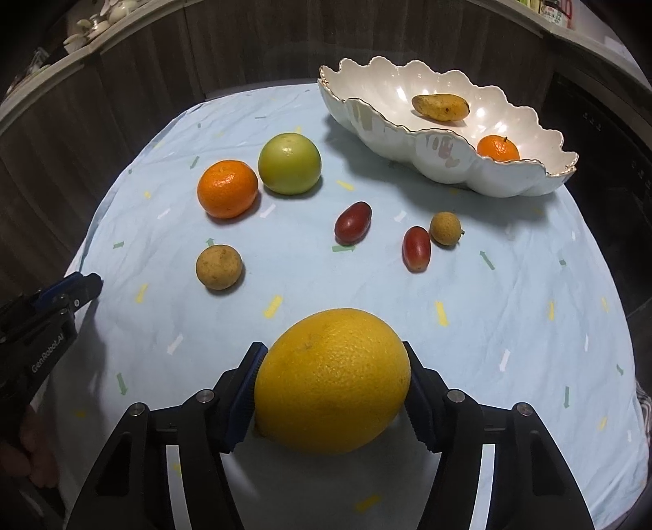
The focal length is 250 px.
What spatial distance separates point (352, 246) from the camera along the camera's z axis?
15.6 cm

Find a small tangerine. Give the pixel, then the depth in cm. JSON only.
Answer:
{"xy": [498, 148], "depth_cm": 16.9}

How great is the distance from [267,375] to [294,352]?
0.042 ft

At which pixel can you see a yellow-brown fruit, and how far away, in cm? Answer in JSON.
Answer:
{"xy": [439, 107], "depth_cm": 22.2}

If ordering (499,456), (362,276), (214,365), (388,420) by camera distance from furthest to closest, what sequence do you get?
(362,276) > (214,365) > (388,420) > (499,456)

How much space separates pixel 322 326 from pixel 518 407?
0.08 metres

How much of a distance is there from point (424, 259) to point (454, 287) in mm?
27

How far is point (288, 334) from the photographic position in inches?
3.43

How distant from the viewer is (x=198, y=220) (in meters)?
0.17

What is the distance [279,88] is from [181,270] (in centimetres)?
35.6

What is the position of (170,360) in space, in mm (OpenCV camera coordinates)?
(-90, 45, 117)

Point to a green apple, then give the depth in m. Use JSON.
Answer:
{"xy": [289, 163], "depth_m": 0.155}

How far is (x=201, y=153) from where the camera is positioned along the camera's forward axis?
0.22 meters

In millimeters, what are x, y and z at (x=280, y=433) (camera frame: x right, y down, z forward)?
(-16, 50, 70)

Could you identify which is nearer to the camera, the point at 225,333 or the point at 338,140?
the point at 225,333

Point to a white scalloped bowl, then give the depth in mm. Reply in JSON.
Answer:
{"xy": [525, 179], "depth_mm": 122}

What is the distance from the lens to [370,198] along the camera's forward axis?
0.587ft

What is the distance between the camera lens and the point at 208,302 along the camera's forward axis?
0.14 metres

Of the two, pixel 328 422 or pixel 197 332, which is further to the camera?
pixel 197 332

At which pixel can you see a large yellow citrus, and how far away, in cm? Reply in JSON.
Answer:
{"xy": [332, 381], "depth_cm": 6.9}

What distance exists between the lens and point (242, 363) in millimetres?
91

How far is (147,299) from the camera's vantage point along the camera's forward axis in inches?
5.31
